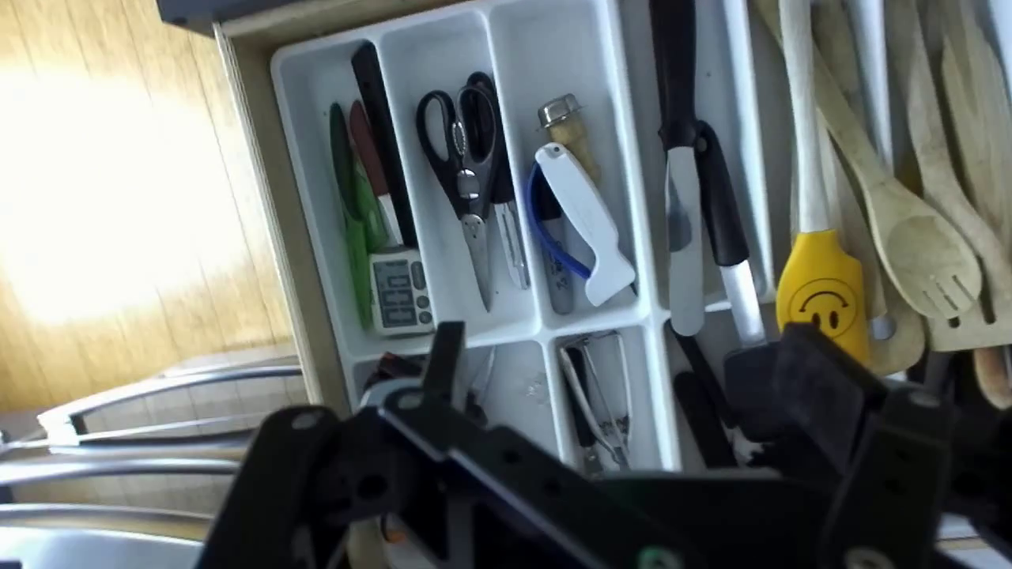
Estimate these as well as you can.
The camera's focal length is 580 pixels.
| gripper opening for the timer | 0.056 meters |
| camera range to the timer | 0.545 meters |
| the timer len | 0.084 meters |
